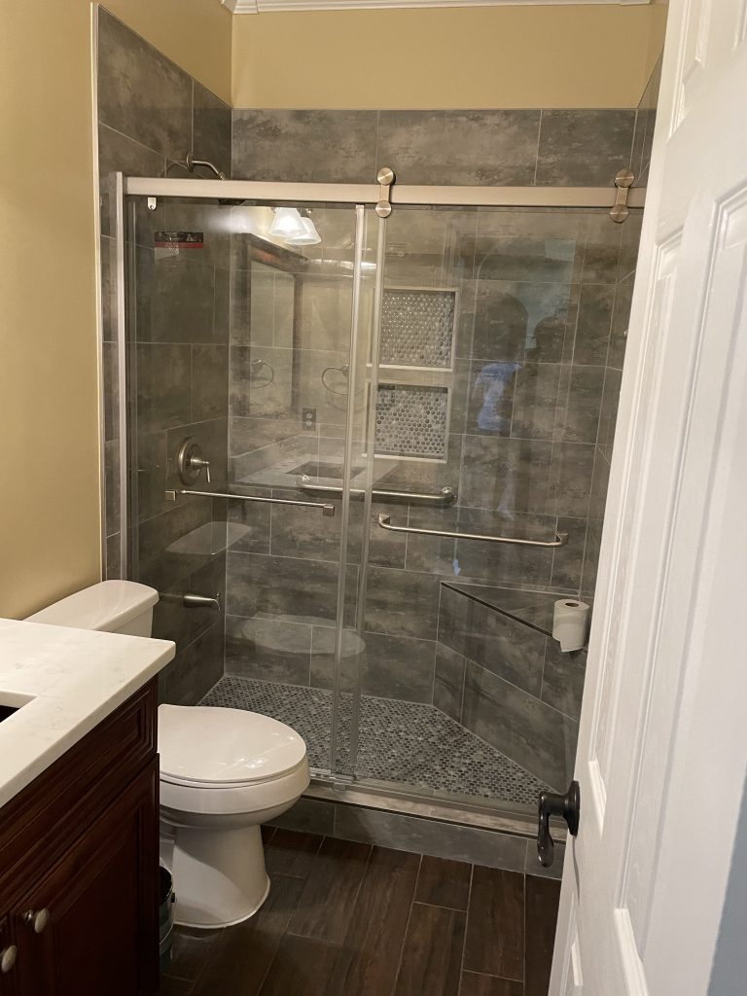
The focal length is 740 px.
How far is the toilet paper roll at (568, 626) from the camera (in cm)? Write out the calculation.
Endpoints: (570, 599), (570, 653)
Physical span: about 17.8 cm
Span in pixels = 653 - 599 = 54 px
Distance from the camera = focal length * physical span / span in pixels = 740 * 17.8 / 54 = 243.9 cm
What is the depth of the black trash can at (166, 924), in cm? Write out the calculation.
Endpoints: (165, 868), (164, 970)
Physical span: about 25.3 cm
Span in pixels = sqrt((165 - 164)^2 + (970 - 868)^2) = 102 px
Distance from the camera = focal length * physical span / span in pixels = 740 * 25.3 / 102 = 183.5 cm
